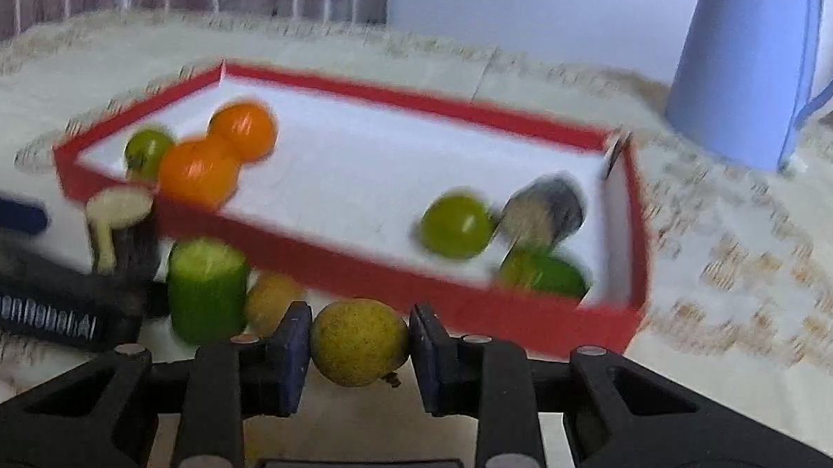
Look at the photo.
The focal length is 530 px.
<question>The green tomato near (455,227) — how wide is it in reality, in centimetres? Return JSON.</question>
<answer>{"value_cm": 3.4}</answer>
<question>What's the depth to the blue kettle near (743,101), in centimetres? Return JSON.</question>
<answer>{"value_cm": 39.0}</answer>
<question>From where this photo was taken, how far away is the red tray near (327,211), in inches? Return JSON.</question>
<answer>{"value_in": 11.4}</answer>
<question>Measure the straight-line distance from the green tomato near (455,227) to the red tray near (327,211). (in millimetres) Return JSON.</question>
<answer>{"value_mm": 77}</answer>
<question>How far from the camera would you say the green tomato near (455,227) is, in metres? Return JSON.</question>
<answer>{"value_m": 0.245}</answer>
